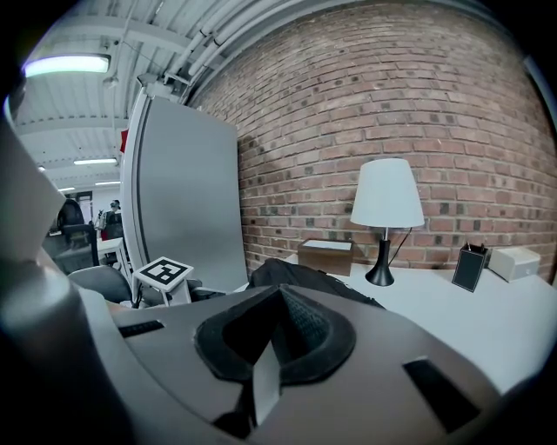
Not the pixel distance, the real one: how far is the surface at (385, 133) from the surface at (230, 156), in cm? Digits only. 74.7
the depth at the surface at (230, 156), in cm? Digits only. 67.1
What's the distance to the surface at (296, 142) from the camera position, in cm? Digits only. 57.6
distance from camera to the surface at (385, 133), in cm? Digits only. 36.6
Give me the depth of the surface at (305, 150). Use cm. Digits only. 55.7
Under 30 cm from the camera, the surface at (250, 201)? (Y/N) N
